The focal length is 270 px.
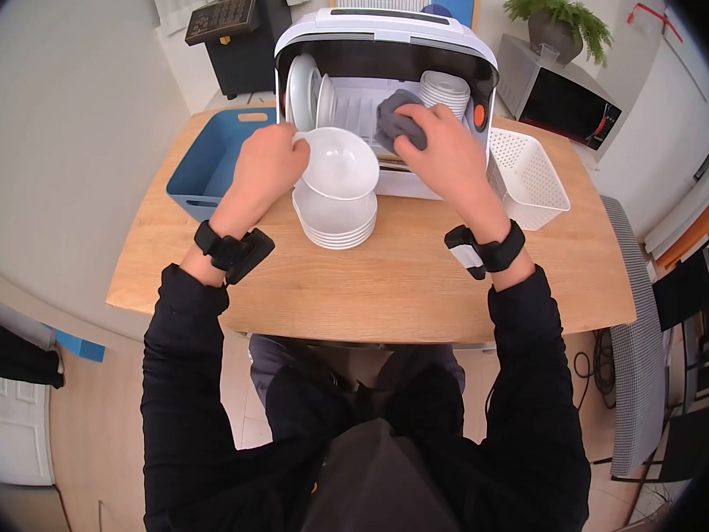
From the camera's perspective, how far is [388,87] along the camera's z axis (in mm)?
507

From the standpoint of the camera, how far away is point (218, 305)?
0.270 metres

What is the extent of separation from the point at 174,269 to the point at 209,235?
59mm

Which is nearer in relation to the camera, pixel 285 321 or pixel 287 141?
pixel 287 141

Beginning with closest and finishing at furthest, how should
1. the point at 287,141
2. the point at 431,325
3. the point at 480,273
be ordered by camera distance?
1. the point at 287,141
2. the point at 480,273
3. the point at 431,325

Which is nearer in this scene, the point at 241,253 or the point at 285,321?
the point at 241,253

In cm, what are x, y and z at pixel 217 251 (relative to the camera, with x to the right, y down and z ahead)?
(-13.1, -1.3, 23.7)

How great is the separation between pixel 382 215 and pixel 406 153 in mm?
198

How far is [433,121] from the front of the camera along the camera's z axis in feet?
0.810

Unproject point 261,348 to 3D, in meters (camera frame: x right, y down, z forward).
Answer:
(-0.247, 0.223, 0.680)

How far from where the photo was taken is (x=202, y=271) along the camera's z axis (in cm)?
23.7

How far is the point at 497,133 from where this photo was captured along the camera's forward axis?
1.495 ft

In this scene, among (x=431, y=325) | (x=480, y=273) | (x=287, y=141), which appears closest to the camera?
(x=287, y=141)

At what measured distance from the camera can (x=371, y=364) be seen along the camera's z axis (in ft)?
3.483

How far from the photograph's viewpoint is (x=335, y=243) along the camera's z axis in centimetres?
39.8

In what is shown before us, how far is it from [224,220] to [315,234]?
166 millimetres

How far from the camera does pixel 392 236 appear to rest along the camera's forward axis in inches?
17.73

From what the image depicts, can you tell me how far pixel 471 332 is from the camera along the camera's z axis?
38.4 centimetres

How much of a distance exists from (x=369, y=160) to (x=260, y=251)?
0.597 feet

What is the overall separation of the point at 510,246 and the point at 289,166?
0.801 ft

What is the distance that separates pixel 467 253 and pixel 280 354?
0.539 meters

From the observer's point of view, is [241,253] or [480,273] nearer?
[241,253]

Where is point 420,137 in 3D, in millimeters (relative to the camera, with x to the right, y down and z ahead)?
(74, -140, 269)
